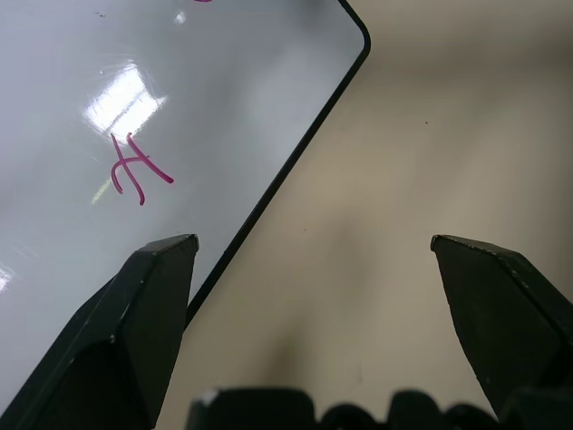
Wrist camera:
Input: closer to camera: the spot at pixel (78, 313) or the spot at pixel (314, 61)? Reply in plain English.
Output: Depth-wise, of the spot at pixel (78, 313) and the spot at pixel (314, 61), the nearer is the spot at pixel (78, 313).
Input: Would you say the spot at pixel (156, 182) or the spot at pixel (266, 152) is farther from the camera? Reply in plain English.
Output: In this photo, of the spot at pixel (156, 182) and the spot at pixel (266, 152), the more distant one is the spot at pixel (266, 152).
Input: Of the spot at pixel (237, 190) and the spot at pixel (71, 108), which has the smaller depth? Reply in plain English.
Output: Comparing how far the spot at pixel (237, 190) and the spot at pixel (71, 108) are from the camera, the nearer is the spot at pixel (71, 108).
